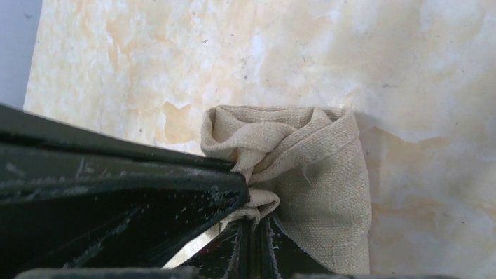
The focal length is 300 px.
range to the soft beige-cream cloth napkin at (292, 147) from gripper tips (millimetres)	47
